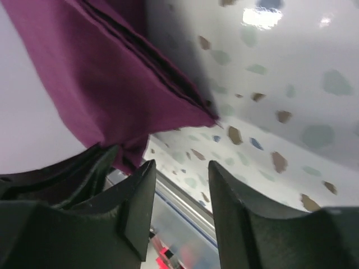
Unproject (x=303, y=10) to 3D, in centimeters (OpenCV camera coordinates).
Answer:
(5.4, -5.8, 9.9)

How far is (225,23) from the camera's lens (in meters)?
0.132

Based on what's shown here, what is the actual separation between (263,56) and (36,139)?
2.474ft

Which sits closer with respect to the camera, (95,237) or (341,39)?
(95,237)

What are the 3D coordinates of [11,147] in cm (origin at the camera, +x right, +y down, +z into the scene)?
(-50.8, 2.8, 64.2)

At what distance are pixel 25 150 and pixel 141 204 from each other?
0.745 metres

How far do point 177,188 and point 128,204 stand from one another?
30.3 cm

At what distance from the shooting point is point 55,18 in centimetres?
14.2

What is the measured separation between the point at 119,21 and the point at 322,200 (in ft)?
0.591

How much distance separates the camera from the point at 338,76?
10.3 cm

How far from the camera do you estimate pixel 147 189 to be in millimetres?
110

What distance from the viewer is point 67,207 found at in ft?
0.558

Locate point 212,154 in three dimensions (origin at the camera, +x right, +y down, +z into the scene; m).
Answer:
(0.029, 0.018, 0.229)

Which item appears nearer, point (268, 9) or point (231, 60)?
point (268, 9)

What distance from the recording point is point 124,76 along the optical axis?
7.02 inches

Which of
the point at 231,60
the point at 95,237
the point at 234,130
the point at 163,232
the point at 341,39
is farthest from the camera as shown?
the point at 163,232

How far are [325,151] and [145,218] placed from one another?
110mm

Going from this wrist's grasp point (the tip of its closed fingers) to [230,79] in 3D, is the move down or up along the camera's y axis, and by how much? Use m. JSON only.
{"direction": "up", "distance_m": 0.059}

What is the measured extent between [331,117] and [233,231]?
0.088m

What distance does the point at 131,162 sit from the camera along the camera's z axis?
28.8 cm

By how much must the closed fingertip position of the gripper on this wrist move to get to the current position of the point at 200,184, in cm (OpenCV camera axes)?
(2.4, 4.5, 14.6)

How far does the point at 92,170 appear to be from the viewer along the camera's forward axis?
21.0 centimetres

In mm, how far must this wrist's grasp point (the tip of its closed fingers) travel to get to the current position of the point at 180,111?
62

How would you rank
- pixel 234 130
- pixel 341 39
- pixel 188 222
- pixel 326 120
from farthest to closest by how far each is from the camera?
pixel 188 222, pixel 234 130, pixel 326 120, pixel 341 39

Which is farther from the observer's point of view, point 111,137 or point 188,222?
point 188,222

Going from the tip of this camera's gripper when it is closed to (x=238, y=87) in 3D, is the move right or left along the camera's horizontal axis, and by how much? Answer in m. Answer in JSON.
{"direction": "right", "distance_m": 0.039}

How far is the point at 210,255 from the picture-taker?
447 millimetres
